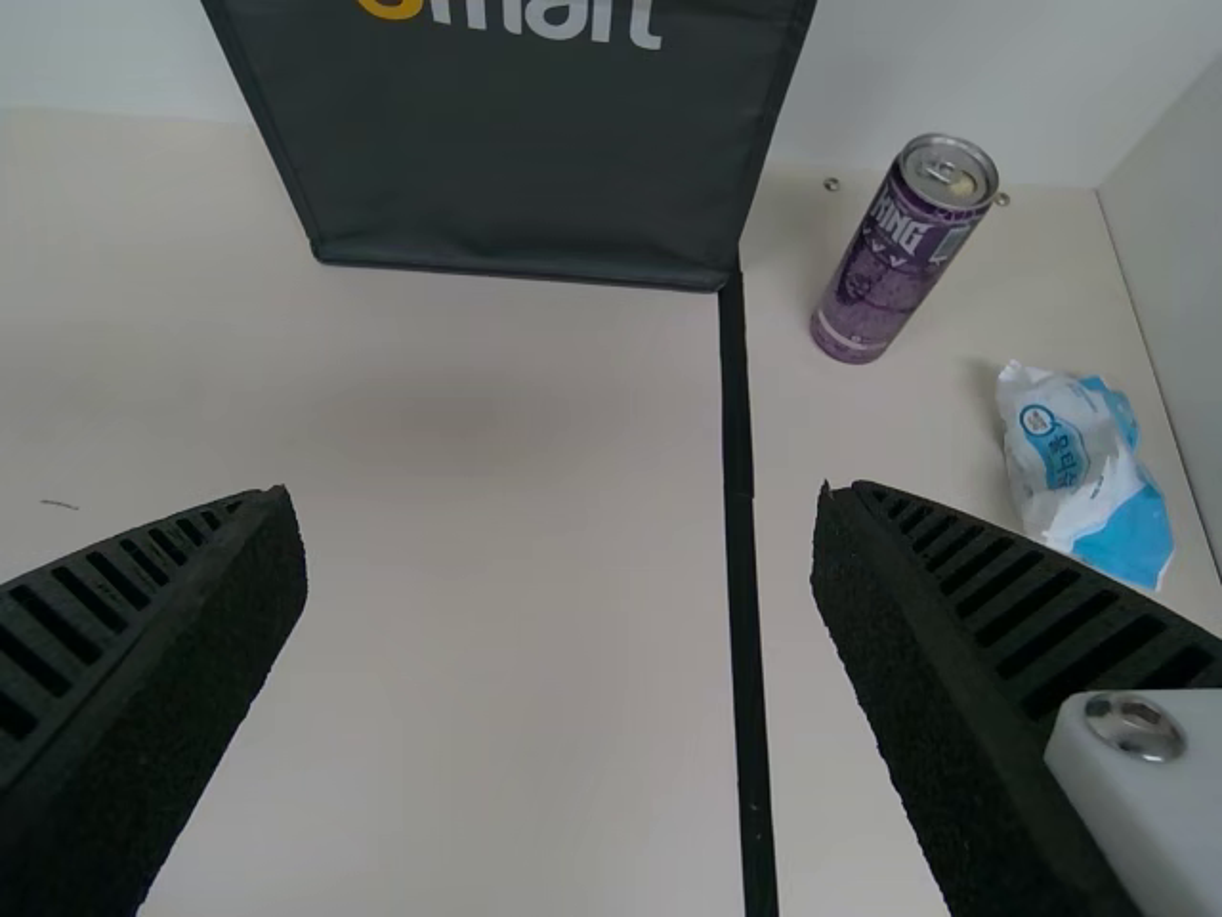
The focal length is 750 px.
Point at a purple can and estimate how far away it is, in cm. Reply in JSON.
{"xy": [940, 186], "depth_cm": 39.9}
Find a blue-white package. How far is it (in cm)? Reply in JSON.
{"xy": [1089, 501], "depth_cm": 43.1}
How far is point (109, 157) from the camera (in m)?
0.555
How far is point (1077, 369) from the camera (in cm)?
53.9
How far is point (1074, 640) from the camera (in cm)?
7.5
